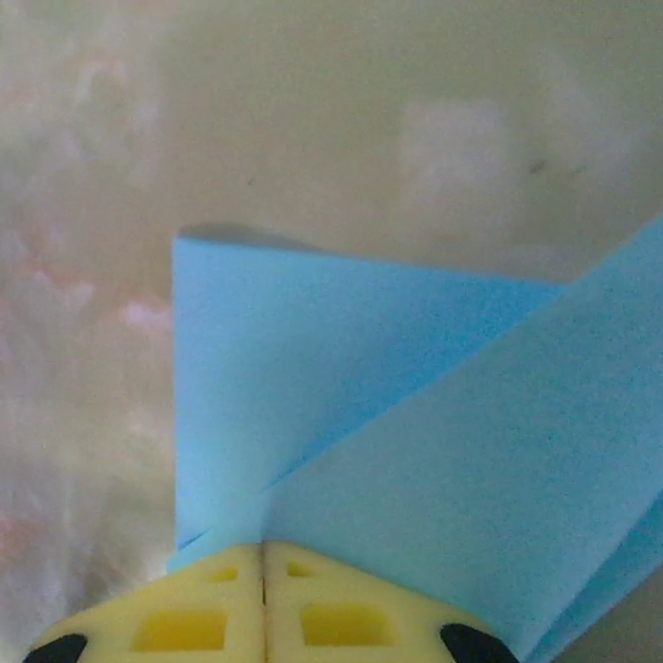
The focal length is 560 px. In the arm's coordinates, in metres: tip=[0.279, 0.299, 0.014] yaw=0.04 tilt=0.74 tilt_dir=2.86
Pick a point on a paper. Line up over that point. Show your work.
Paper: pixel (523, 483)
Spot straight below the gripper: (272, 561)
Offset right in the picture ≈ 0.038 m
Offset up in the picture ≈ 0.025 m
Picture right, in the arm's axes = (cos(yaw), sin(yaw)) = (cos(0.04), sin(0.04)) = (0.999, 0.040)
Picture up, in the arm's axes = (-sin(yaw), cos(yaw)) = (-0.040, 0.999)
Move = offset right × picture right + offset up × picture up = 0.038 × (0.999, 0.040) + 0.025 × (-0.040, 0.999) = (0.037, 0.026) m
New position = tip + move = (0.279, 0.299) + (0.037, 0.026) = (0.316, 0.325) m
Distance to move = √(0.037² + 0.026²) = 0.045 m
Lined up to begin with (within 0.02 m)? 0.045 ≥ 0.02, so no
